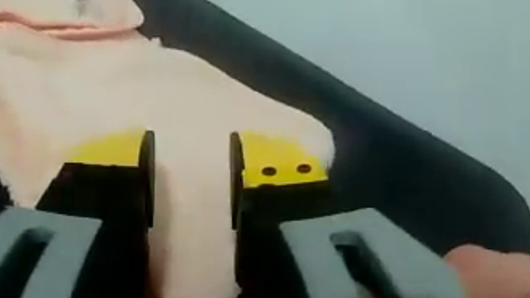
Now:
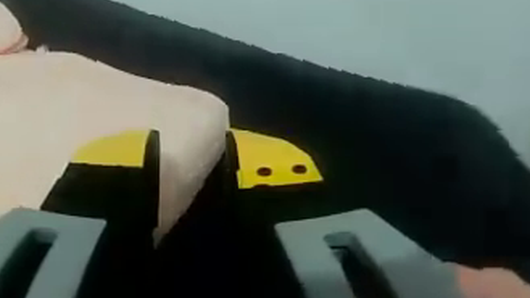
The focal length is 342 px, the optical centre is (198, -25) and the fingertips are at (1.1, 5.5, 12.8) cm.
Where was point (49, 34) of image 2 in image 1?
[167, 29]
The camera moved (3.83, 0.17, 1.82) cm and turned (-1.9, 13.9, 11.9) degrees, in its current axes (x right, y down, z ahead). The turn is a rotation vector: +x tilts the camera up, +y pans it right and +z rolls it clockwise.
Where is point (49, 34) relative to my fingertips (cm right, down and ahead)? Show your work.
In image 1: (167, 29)
Lens distortion: too large to triangulate
Estimated depth: about 32.7 cm
Right of the camera: about -15.5 cm
Down from the camera: about 6.2 cm
Offset = (right, down, depth) - fingertips = (-15.5, 6.2, 32.7) - (1.1, 5.5, 12.8) = (-16.6, 0.7, 19.9) cm
Between the fingers? no
